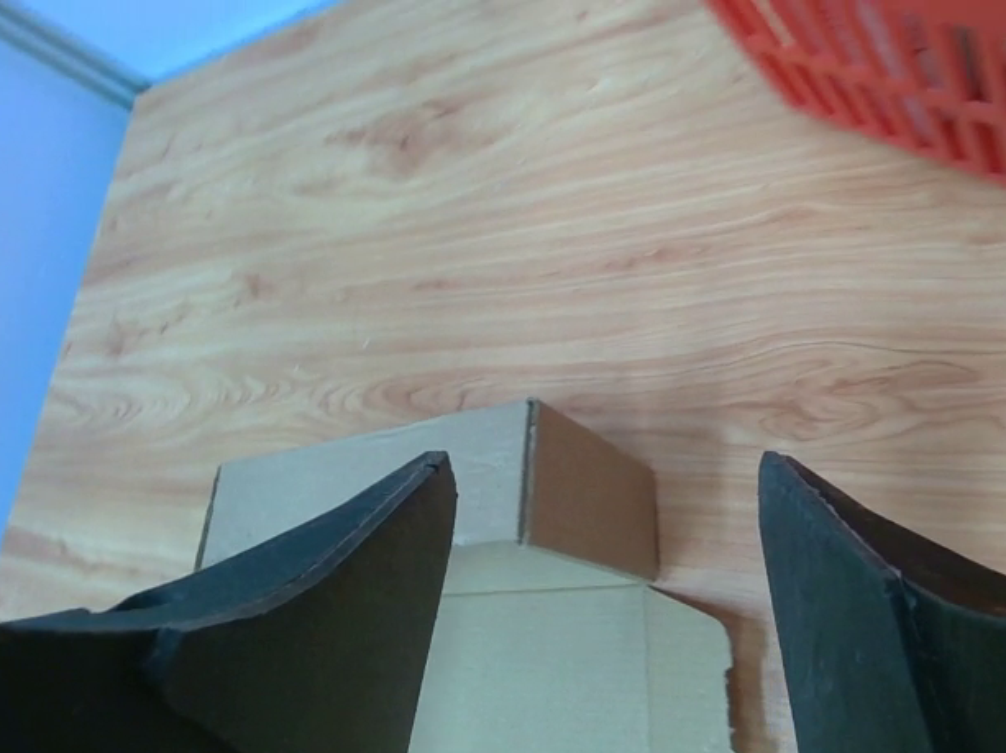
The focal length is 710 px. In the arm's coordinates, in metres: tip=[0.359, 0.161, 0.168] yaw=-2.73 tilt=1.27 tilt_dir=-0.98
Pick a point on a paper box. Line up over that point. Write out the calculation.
Paper box: at (575, 696)
Where the gripper would land: (788, 552)
Error right in the image ≈ -0.098 m
Error up in the image ≈ -0.055 m
Image right, in the arm's axes = (cos(yaw), sin(yaw)) = (cos(-2.73), sin(-2.73)) = (-0.916, -0.400)
Image up, in the arm's axes = (-sin(yaw), cos(yaw)) = (0.400, -0.916)
Move = error right · image right + error up · image up = -0.098 · (-0.916, -0.400) + (-0.055) · (0.400, -0.916) = (0.068, 0.090) m
Goal = tip + move = (0.359, 0.161) + (0.068, 0.090) = (0.427, 0.251) m
Distance to move = √(0.068² + 0.090²) = 0.113 m
Lined up to begin with (within 0.02 m)? 0.113 ≥ 0.02, so no
